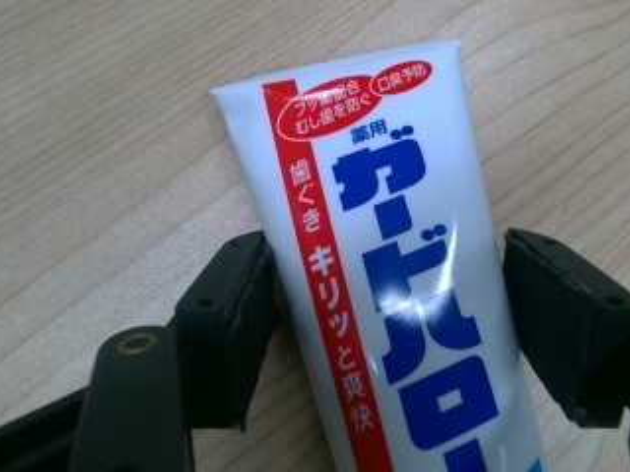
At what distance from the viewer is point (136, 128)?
0.362 feet

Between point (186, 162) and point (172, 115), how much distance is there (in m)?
0.013

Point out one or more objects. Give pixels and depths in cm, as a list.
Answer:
- tube [398, 295]: 8.3 cm

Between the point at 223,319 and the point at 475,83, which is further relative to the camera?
the point at 475,83

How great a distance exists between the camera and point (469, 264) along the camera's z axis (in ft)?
0.277

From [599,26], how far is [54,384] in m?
0.171

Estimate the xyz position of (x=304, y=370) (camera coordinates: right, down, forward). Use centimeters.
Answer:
(-0.3, 3.4, 10.8)

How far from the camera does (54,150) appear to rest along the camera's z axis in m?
0.110

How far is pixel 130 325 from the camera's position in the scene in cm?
10.8

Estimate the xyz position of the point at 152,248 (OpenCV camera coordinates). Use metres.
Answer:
(-0.040, 0.003, 0.109)

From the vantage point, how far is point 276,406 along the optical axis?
0.351 feet

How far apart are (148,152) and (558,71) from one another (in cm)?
11.1

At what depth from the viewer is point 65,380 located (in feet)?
0.351

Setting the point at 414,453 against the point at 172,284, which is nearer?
the point at 414,453

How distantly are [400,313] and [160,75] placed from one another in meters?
0.084

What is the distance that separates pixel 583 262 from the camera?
0.073 m

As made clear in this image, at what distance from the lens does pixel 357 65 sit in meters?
0.098
